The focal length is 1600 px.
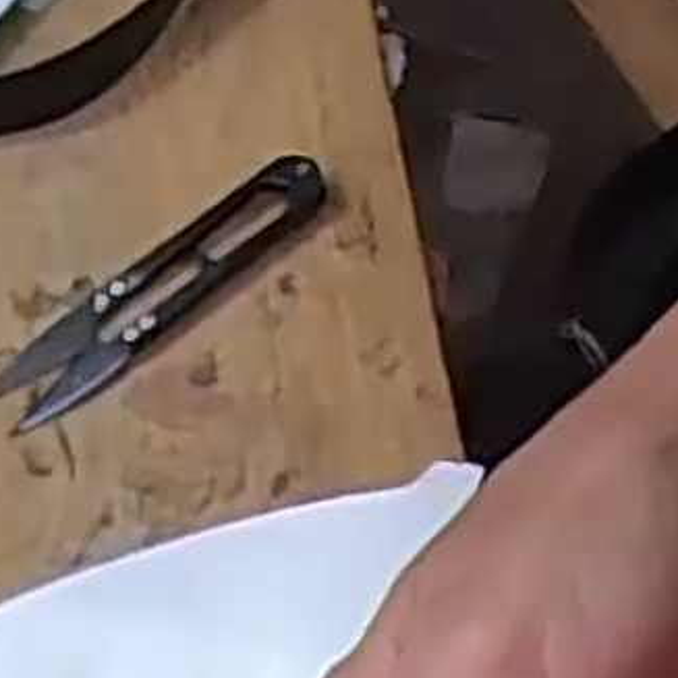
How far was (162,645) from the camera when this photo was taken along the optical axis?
396mm

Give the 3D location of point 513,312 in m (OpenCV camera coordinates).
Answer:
(0.095, -0.015, 0.875)

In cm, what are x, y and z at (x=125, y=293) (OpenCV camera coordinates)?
(-5.8, -1.3, 44.3)

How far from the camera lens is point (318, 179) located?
0.44m

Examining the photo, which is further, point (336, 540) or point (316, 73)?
point (316, 73)

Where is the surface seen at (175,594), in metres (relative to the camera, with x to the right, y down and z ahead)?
(-0.039, 0.061, 0.402)

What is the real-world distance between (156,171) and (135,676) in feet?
0.47

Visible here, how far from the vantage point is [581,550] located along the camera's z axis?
249 mm

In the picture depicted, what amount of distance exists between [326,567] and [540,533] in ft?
0.49

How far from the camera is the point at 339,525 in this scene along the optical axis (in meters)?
0.40

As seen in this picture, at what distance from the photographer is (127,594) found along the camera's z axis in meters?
0.40

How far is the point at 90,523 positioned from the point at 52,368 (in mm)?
45

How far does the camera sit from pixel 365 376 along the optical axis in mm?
424

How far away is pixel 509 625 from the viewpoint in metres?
0.25

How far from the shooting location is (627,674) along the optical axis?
249mm

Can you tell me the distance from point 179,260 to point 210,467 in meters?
0.06

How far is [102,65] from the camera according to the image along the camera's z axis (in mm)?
478

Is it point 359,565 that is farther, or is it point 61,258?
point 61,258

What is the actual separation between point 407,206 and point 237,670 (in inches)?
5.32

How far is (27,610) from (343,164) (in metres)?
0.15
